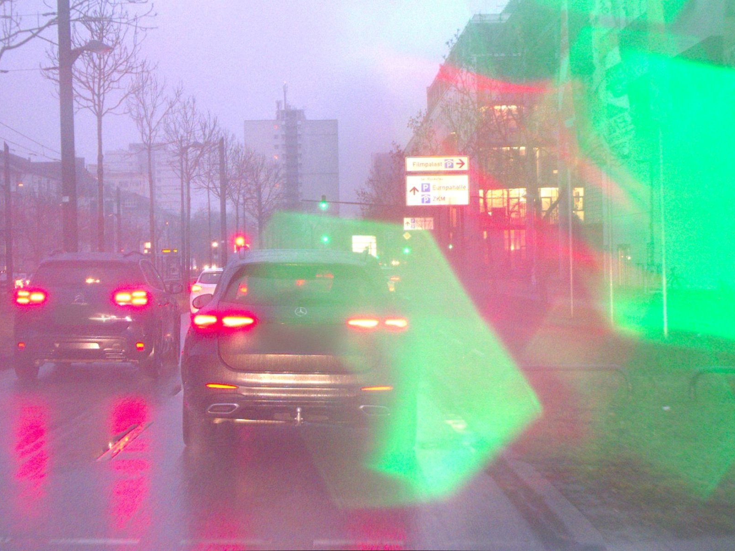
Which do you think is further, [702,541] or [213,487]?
[213,487]

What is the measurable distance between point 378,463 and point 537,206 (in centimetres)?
3791

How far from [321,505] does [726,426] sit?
400 cm

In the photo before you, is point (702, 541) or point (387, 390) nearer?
point (702, 541)

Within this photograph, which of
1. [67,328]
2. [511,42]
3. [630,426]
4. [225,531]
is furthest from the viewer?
[511,42]

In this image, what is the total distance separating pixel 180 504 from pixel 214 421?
2.09 ft

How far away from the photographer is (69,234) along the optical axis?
19.2 metres

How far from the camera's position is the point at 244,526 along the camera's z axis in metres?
11.4

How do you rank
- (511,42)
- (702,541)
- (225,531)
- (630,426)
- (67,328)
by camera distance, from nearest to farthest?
(702,541) < (225,531) < (630,426) < (67,328) < (511,42)

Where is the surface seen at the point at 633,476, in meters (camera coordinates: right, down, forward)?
(1.83, 1.37, 10.86)

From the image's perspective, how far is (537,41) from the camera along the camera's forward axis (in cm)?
4847

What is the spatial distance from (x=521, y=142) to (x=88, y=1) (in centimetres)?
2196

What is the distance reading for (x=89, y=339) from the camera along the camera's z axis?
1924cm

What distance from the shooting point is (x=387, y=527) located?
37.6 ft

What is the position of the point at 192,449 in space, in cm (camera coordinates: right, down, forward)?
(-127, 126, 1147)

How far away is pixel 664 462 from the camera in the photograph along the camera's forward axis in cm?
1142

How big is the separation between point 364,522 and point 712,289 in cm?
4920

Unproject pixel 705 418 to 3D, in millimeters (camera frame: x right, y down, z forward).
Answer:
(3025, 1270, 14132)

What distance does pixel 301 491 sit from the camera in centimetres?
1144

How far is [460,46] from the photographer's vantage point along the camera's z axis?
48.7 meters

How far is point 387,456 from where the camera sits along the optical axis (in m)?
11.5

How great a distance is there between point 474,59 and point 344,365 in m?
29.5

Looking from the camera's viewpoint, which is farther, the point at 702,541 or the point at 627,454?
the point at 627,454
